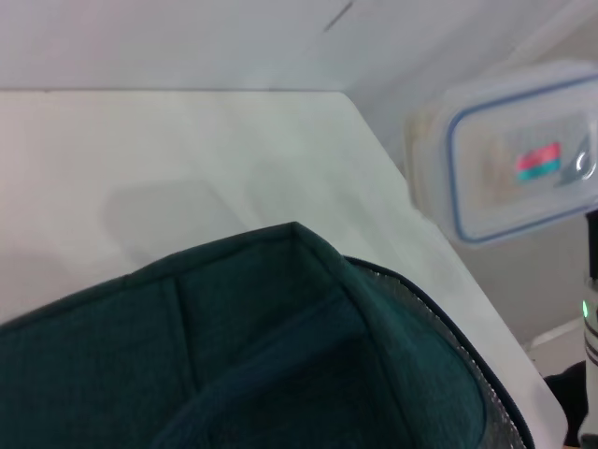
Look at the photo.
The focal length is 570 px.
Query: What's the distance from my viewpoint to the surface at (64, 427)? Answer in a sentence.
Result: The distance from the camera to the surface at (64, 427) comes out to 30.9 cm.
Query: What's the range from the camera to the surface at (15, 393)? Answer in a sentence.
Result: The distance from the camera to the surface at (15, 393) is 31.5 cm.
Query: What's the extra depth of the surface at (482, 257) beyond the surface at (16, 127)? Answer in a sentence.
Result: With the surface at (16, 127) set to zero depth, the surface at (482, 257) sits at 118.7 cm.
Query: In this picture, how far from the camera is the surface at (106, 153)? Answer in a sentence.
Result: The z-distance from the camera to the surface at (106, 153) is 47.5 cm.
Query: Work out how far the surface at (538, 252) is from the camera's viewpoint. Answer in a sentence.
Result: The surface at (538, 252) sits 153.6 cm from the camera.
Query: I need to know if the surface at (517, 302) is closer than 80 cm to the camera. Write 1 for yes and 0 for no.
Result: 0
